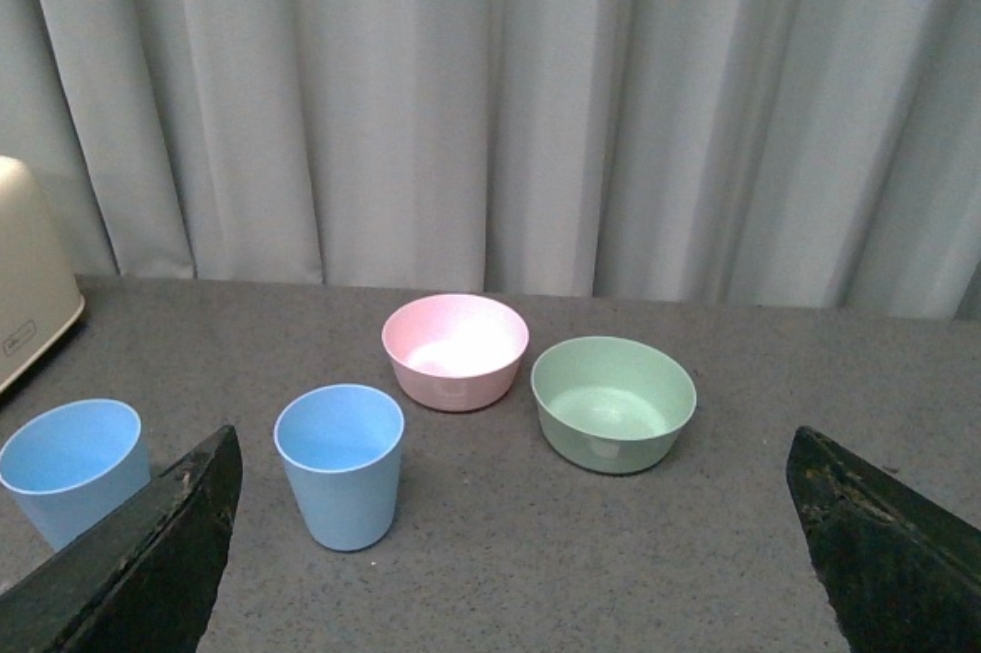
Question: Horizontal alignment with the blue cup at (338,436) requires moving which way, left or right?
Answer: Confirmed: left.

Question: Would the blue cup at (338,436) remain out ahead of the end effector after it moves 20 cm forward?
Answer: Yes.

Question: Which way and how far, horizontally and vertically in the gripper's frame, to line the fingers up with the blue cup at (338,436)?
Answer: Shift 7.8 cm left and 22.7 cm down.

